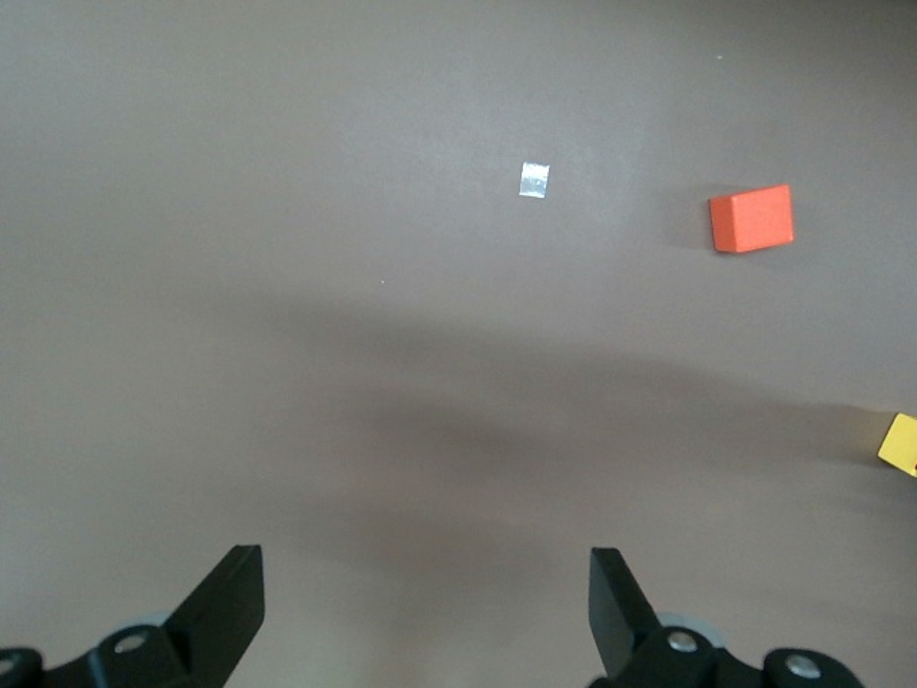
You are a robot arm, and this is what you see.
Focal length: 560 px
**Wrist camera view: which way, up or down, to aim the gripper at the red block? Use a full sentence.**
Going by the hand-eye camera, the hand must shift toward the red block up.

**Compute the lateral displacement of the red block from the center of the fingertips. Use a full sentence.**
Lining my fingers up with the red block takes a sideways move of 26.0 centimeters to the right.

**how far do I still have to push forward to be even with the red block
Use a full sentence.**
The approach-axis offset between the TCP and the red block is 32.7 centimeters.

